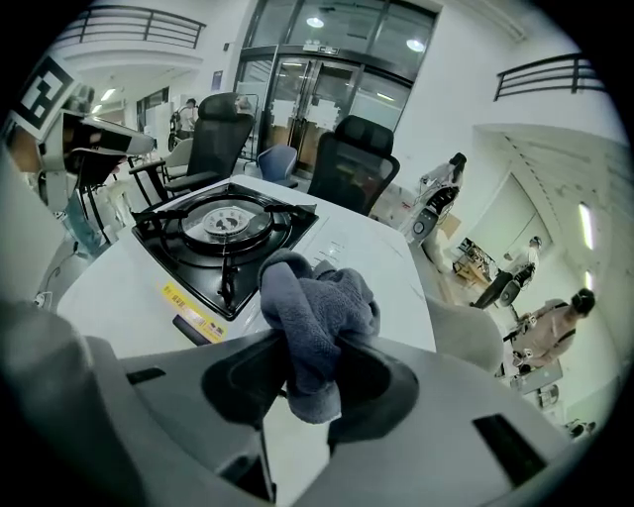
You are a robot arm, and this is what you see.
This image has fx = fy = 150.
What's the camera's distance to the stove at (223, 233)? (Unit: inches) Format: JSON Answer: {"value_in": 6.8}
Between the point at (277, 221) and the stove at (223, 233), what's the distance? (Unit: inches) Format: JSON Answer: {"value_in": 3.0}
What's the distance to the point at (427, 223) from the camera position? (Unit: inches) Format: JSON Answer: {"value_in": 72.5}
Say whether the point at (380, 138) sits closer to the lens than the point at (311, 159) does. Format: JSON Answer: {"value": true}
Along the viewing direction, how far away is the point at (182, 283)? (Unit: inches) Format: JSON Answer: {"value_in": 4.4}
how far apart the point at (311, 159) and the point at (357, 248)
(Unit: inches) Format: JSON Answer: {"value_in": 123.1}
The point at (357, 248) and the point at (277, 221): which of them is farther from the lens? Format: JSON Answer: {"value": "point at (357, 248)"}
